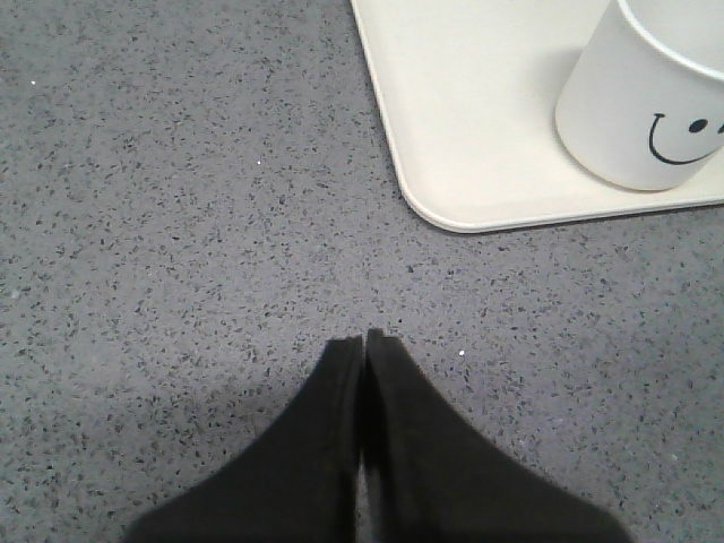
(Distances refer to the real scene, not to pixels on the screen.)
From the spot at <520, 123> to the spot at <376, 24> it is 11 centimetres.
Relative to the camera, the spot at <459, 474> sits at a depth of 7 centimetres.
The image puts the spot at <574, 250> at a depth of 29 centimetres.
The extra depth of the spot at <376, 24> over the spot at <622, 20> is 11 centimetres.
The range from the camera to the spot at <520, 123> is 33 centimetres.
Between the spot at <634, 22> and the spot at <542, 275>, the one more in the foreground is the spot at <634, 22>.
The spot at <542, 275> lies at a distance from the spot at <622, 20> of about 12 centimetres.
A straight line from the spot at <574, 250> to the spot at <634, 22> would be 11 centimetres long.
